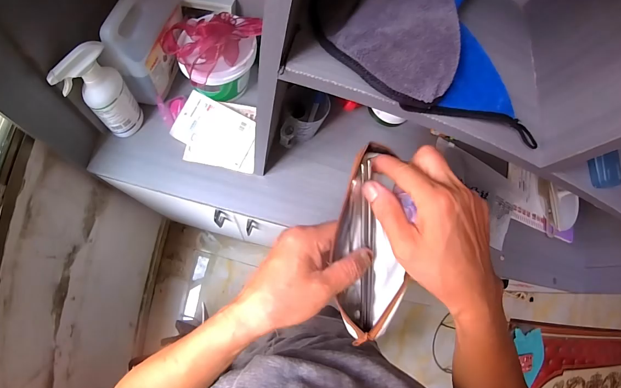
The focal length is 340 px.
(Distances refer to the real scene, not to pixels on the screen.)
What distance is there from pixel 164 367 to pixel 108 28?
0.418 m

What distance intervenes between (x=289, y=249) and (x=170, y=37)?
0.403m

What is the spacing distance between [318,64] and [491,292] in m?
0.229

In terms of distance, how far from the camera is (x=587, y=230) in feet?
2.062

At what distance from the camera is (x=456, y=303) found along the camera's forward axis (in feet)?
0.743

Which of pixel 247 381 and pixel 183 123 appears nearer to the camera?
pixel 247 381

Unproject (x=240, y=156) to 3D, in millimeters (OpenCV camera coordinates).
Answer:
(-117, -63, 555)

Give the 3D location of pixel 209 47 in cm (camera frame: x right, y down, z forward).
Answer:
(-13.7, -19.8, 40.8)

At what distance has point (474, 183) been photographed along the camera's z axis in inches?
23.29

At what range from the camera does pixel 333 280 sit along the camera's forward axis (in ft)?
0.846

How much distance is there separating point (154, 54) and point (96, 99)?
111 millimetres

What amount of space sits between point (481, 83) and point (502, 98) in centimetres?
2.5

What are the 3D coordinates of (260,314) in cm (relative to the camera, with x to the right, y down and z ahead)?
(-3.9, 9.2, 24.5)

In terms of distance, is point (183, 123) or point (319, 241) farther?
point (183, 123)

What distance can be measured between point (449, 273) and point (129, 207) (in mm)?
882

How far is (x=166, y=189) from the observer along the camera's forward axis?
54.5 cm

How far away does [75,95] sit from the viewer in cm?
39.4

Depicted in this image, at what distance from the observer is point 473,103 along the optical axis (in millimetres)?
270

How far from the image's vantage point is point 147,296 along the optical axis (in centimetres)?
111.4

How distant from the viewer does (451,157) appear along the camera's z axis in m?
0.633
